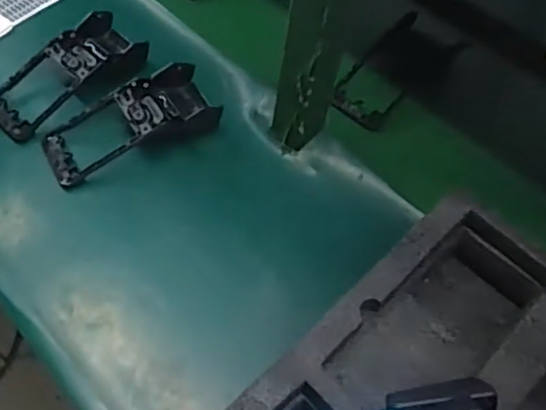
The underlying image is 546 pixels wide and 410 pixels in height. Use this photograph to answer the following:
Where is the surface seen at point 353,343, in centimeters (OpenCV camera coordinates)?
(6.1, 10.6, 49.0)

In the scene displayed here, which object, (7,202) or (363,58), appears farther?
(363,58)

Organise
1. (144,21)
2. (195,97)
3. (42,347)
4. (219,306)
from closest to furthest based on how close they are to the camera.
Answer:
(42,347)
(219,306)
(195,97)
(144,21)

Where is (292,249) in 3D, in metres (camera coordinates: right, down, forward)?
(0.018, 0.042, 0.603)

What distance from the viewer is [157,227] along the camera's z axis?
608 mm

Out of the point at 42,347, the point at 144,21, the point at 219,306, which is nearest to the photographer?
the point at 42,347

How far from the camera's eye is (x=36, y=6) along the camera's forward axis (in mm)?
750

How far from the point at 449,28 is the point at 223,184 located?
2.329 ft

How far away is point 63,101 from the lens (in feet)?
2.132

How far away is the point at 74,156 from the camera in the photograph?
2.062ft

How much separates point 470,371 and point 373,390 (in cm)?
7.4

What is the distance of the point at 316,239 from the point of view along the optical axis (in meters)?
0.608

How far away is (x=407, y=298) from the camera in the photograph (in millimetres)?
517

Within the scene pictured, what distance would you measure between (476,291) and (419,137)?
0.178 metres

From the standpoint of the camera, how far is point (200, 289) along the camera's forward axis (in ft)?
1.920

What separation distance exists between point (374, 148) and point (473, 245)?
16.1cm

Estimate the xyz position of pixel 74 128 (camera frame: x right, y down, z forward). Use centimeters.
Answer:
(-21.0, -8.1, 64.2)

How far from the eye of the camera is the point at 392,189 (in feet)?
2.052

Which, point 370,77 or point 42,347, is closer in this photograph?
point 42,347

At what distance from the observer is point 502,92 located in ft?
3.530

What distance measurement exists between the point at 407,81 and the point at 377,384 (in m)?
0.384

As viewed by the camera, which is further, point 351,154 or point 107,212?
point 351,154

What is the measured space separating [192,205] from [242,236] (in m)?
0.060
